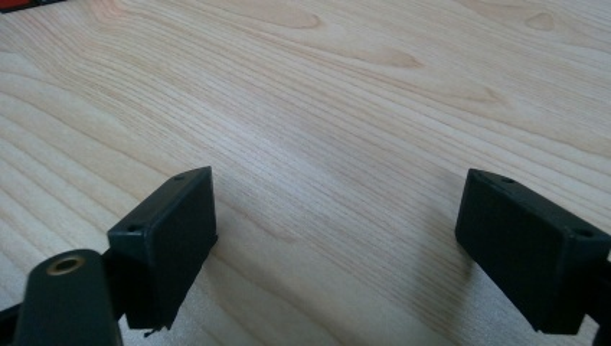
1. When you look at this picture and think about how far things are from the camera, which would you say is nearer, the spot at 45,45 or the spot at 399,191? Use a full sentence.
Looking at the spot at 45,45 and the spot at 399,191, the camera sits closer to the spot at 399,191.
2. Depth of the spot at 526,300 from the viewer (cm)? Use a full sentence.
The spot at 526,300 appears at a camera distance of 6.3 centimeters.
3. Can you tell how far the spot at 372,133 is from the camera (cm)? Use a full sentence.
The spot at 372,133 lies at roughly 11.9 centimeters from the camera.
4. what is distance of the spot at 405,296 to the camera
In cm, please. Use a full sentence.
The image puts the spot at 405,296 at a depth of 9.2 centimeters.
